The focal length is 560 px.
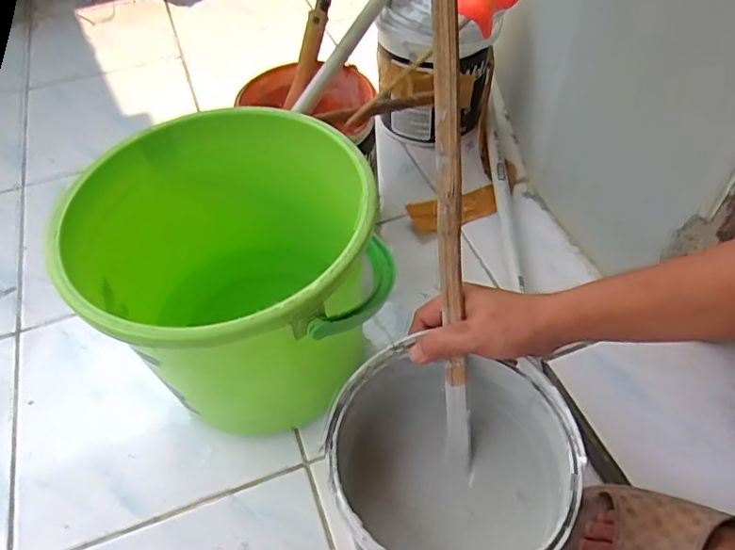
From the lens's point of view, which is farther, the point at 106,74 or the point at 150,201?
the point at 106,74

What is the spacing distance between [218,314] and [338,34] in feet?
2.81

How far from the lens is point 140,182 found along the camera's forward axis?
58.1 cm

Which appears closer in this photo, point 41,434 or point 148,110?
point 41,434

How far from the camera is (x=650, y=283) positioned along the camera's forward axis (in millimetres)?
386

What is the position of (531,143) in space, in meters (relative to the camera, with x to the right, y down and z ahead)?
(0.240, -0.192, 0.809)

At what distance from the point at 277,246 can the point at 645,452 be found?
0.46m

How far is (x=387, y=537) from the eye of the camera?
0.45 metres

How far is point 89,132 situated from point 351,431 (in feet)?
2.62

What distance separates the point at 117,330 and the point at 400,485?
25.9 centimetres

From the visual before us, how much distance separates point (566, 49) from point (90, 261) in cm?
59.0

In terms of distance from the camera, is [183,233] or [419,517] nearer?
[419,517]

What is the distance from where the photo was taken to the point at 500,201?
0.80 metres

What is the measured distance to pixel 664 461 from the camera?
0.55 metres

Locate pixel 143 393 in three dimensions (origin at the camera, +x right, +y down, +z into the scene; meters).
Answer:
(-0.263, 0.139, 0.653)

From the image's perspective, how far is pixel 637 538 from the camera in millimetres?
473

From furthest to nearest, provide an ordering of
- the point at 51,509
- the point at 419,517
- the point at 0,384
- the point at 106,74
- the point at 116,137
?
the point at 106,74 → the point at 116,137 → the point at 0,384 → the point at 51,509 → the point at 419,517

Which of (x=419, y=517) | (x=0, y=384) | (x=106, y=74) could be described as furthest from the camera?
(x=106, y=74)

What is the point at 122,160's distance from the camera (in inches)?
21.74

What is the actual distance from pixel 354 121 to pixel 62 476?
0.52m

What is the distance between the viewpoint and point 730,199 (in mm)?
531

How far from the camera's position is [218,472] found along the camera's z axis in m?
0.59

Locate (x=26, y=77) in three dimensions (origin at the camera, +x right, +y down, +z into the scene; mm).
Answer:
(-685, -397, 1116)
